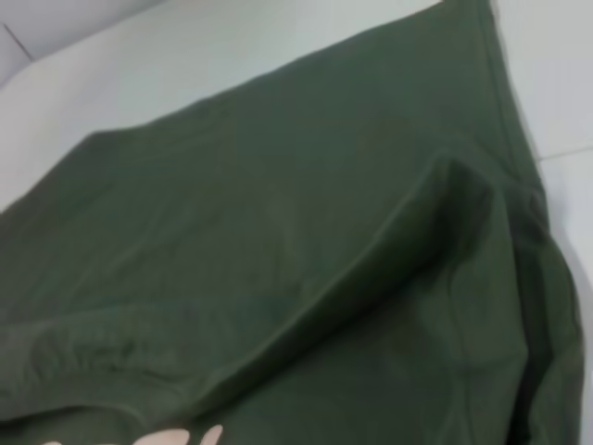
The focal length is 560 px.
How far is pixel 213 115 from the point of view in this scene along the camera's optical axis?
55.4cm

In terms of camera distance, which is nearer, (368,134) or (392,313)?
(392,313)

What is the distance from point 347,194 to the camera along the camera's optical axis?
0.37 meters

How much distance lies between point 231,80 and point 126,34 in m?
0.42

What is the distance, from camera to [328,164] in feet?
1.32

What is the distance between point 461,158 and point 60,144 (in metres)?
0.54

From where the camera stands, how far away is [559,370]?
0.23m

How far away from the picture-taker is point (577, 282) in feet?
0.84

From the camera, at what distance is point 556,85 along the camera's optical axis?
0.36 metres

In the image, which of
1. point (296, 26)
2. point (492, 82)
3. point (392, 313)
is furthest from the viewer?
point (296, 26)

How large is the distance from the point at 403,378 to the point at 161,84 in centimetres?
53.6

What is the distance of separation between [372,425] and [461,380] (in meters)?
0.04

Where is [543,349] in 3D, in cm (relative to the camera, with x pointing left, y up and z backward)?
(-10.2, -5.3, -23.9)

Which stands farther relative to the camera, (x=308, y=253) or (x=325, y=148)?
(x=325, y=148)

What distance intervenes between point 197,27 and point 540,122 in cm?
56.3

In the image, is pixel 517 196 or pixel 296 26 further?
pixel 296 26

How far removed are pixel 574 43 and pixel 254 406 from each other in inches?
12.21

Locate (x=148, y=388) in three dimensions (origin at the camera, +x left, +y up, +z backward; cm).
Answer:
(8.8, -9.4, -32.6)

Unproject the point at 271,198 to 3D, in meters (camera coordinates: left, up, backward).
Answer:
(0.021, 0.019, -0.405)

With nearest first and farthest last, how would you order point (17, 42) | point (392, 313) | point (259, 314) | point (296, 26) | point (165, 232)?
point (392, 313) → point (259, 314) → point (165, 232) → point (296, 26) → point (17, 42)

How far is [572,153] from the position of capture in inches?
12.25

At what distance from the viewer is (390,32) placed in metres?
0.50

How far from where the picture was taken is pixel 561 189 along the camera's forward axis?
0.30 metres
